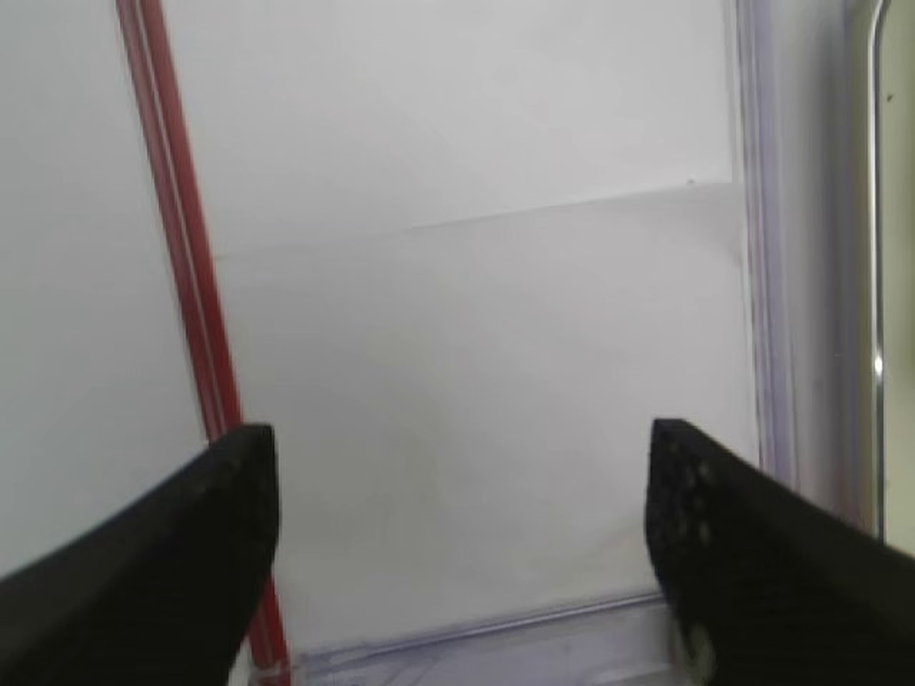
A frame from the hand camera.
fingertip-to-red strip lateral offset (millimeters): 69 to the left
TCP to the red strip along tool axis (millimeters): 80
